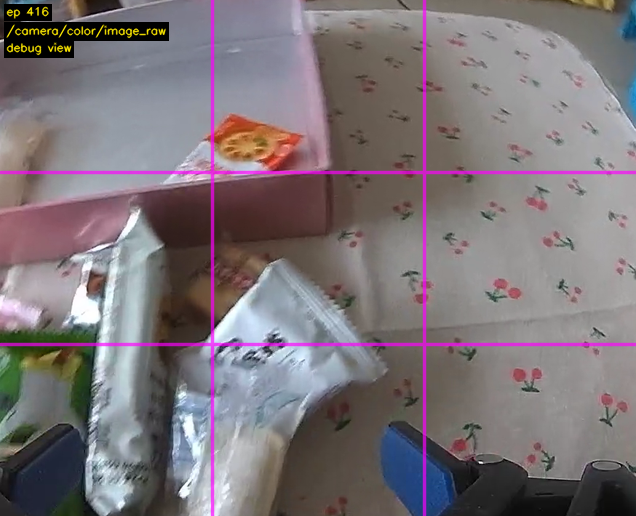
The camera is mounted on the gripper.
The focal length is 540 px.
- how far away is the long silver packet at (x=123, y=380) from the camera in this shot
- About 7 inches
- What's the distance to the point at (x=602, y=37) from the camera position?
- About 36 inches
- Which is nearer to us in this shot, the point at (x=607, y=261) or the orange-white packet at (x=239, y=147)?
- The point at (x=607, y=261)
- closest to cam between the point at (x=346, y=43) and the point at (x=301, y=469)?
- The point at (x=301, y=469)
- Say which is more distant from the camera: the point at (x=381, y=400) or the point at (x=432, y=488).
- The point at (x=381, y=400)
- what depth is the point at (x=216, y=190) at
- About 9 inches
